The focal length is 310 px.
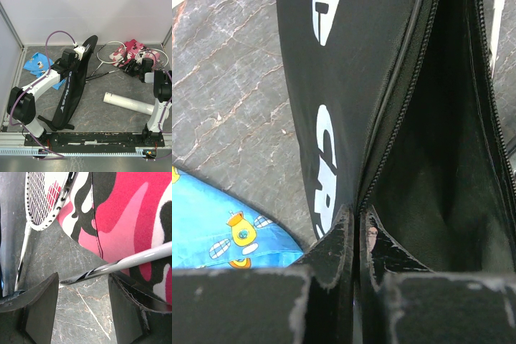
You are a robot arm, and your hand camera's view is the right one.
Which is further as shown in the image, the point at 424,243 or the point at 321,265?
the point at 424,243

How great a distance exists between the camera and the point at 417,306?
1.21 inches

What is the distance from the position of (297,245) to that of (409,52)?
0.246m

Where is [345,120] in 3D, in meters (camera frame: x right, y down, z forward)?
(0.001, -0.025, 0.151)

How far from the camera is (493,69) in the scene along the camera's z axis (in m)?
0.283

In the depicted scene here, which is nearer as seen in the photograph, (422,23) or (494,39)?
(422,23)

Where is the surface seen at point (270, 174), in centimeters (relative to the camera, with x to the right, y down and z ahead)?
(-7.7, 0.3, 33.1)

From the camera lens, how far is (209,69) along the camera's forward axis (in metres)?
0.359

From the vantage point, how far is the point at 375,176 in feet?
0.405

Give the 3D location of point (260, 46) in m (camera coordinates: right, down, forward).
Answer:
(-0.091, -0.137, 0.346)

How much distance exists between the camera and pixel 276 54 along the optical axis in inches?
13.39

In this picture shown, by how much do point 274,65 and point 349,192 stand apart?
247mm

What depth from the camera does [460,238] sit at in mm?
184

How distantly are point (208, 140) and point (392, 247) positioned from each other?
0.314 m

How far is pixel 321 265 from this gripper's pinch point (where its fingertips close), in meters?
0.071

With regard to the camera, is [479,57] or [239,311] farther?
[479,57]

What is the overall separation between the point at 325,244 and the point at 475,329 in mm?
69

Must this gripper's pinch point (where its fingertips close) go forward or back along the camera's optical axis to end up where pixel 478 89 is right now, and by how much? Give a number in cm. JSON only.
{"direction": "back", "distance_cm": 1.9}

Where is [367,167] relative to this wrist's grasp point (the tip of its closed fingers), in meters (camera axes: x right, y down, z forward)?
(0.002, -0.021, -0.026)

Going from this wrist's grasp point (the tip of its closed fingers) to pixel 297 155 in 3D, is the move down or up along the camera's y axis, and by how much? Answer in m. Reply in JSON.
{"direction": "up", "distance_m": 0.036}

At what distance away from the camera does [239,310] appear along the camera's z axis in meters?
0.032

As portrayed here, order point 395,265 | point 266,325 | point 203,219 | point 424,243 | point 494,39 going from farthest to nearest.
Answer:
point 203,219
point 494,39
point 424,243
point 395,265
point 266,325

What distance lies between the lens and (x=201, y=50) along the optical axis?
1.193 feet

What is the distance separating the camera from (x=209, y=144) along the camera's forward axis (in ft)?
1.153

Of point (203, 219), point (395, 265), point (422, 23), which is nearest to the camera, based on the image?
point (395, 265)

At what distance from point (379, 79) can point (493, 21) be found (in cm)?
23.8

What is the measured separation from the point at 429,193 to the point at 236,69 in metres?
0.270
